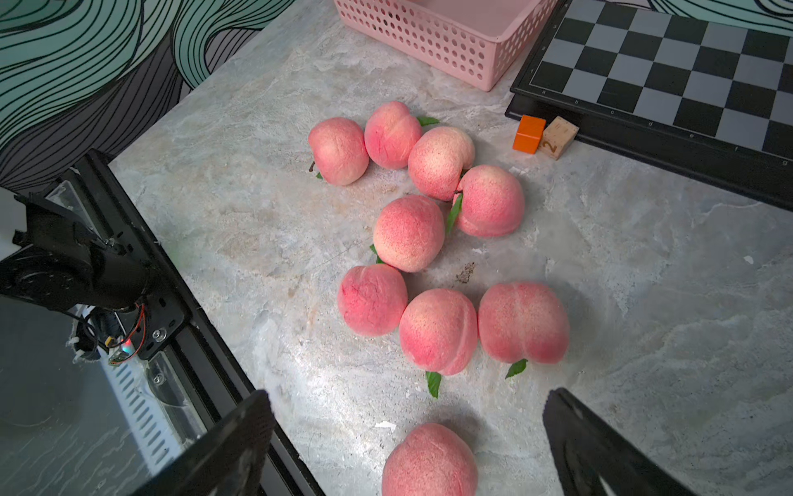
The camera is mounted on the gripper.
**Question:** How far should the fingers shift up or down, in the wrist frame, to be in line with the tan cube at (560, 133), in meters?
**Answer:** up: 0.051 meters

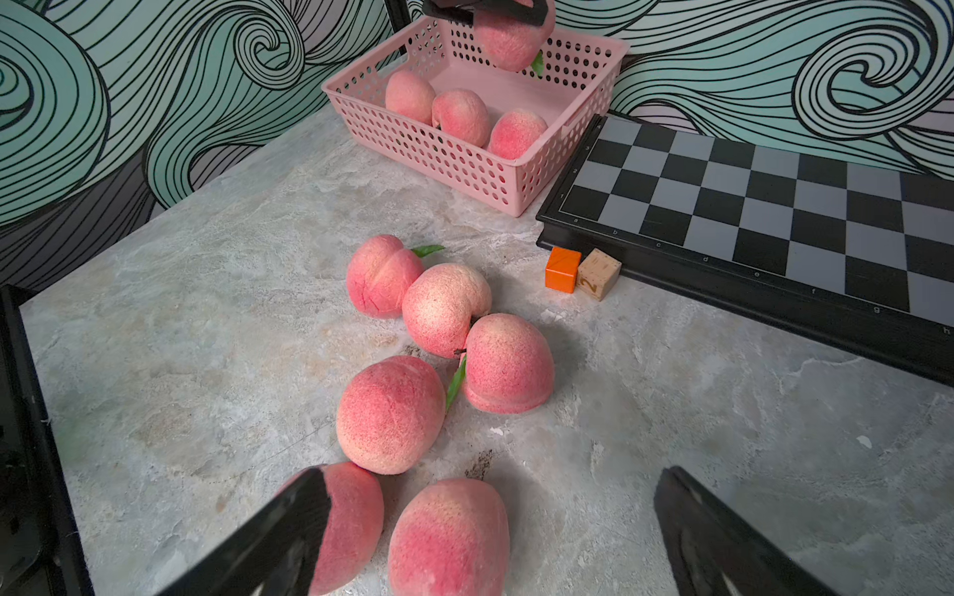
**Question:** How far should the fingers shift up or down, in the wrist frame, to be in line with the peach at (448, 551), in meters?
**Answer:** down: 0.120 meters

